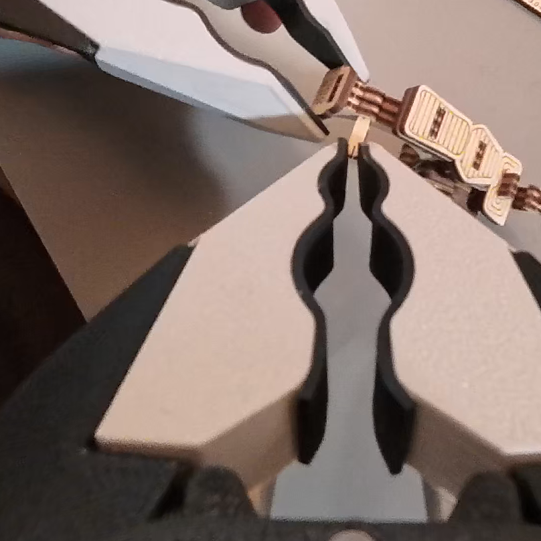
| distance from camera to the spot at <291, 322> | 8.2 cm. |
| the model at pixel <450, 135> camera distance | 14.6 cm. |
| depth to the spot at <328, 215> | 10.3 cm. |
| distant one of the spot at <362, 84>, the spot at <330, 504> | The spot at <330, 504>. |
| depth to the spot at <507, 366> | 7.2 cm. |
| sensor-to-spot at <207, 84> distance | 14.0 cm. |
